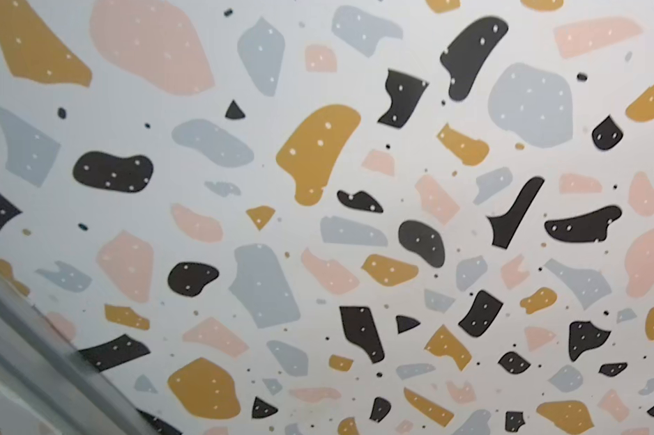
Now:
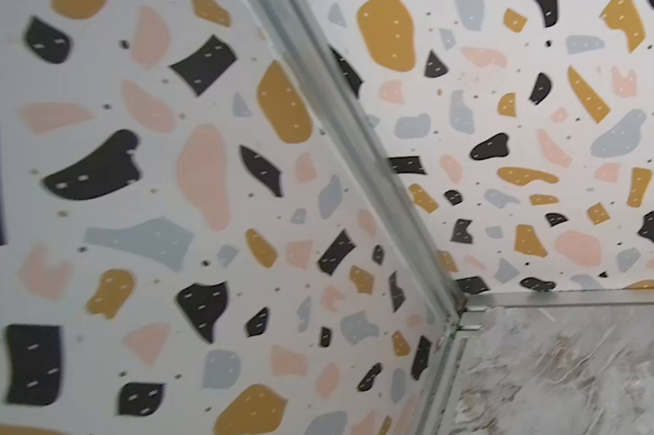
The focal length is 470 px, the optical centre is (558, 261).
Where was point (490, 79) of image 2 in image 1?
[325, 410]
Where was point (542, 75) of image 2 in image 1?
[378, 399]
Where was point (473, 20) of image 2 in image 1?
[297, 368]
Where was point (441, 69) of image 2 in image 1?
[270, 410]
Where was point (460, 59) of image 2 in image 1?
[289, 399]
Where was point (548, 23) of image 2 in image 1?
[375, 360]
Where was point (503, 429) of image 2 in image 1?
out of view
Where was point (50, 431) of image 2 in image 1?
out of view
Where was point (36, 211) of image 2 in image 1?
out of view
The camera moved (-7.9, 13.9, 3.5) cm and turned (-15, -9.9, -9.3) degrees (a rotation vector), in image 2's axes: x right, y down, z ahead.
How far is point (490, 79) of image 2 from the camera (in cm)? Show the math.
In image 1: (325, 410)
Lens distortion: small, but non-square pixels can throw off triangulation
Depth by eye ≈ 43.9 cm
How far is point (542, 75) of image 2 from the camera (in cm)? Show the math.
In image 1: (378, 399)
Lens distortion: small, but non-square pixels can throw off triangulation
Depth by eye ≈ 43.0 cm
